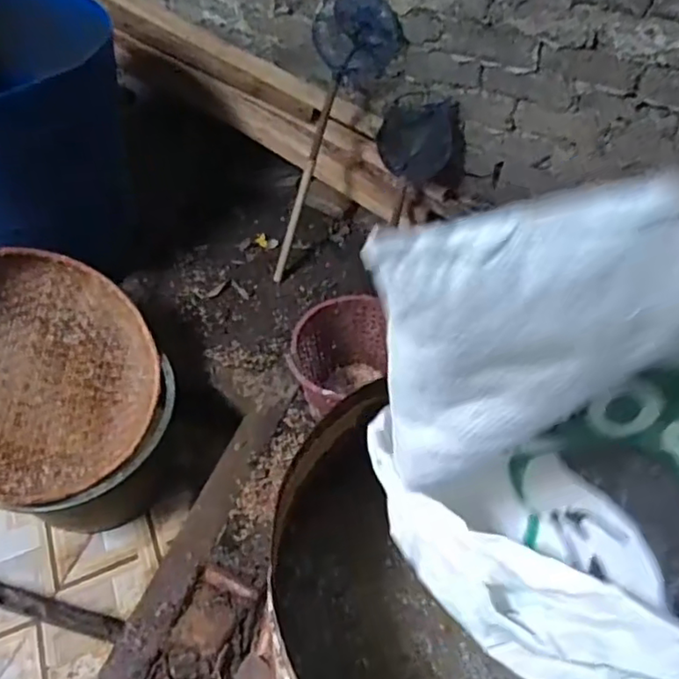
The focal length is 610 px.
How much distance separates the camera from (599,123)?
1.523 meters

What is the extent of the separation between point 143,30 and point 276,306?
93.1cm

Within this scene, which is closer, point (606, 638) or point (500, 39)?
point (606, 638)

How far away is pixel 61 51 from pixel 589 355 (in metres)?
1.826

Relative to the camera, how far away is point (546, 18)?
1.392 meters

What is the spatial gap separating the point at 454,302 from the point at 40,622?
141.8 centimetres

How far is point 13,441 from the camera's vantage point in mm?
1330

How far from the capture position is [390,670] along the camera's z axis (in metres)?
0.878

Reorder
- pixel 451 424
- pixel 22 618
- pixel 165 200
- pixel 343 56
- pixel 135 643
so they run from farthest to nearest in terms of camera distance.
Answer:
pixel 165 200, pixel 343 56, pixel 22 618, pixel 135 643, pixel 451 424

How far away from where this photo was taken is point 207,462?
1726 mm

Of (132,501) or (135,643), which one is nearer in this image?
(135,643)

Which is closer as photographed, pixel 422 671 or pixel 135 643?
pixel 422 671

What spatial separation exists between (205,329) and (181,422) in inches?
10.53

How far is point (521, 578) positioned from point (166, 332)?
1376 mm

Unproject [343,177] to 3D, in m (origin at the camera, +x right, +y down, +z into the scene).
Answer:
(0.013, -0.501, 1.901)

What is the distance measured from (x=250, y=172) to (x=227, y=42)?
1.341 feet

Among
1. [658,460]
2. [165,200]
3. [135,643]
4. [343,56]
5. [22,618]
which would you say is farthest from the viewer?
[165,200]

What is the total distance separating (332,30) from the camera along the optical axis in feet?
5.318

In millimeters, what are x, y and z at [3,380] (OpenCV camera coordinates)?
(-746, 91, 1355)

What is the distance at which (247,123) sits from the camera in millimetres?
1915

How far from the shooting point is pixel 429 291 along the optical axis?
1.166 feet

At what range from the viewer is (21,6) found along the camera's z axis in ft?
5.355

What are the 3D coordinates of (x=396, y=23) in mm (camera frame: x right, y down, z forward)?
(144, -799, 1546)
